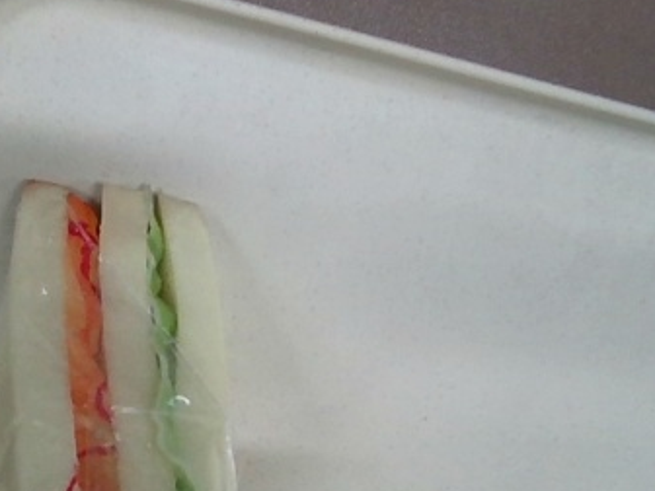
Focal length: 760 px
Between point [139, 154] and the sandwich seen at [114, 458], the one that comes first in depth is the sandwich seen at [114, 458].
The segment joining the sandwich seen at [114, 458] and the tray seen at [535, 400] has a length of fourteen centimetres.
Comparing point [106, 256] and point [488, 456], the more distant object is point [488, 456].
Between point [199, 189] and the tray seen at [535, 400], the lens is nearest to point [199, 189].
Between point [515, 61] and point [88, 334], the lens is nearest to point [88, 334].
Measured in 3D, the distance from point [88, 334] to point [488, 456] is fourteen centimetres.
From the viewpoint of this photo, point [501, 10] is twenty-two centimetres away.
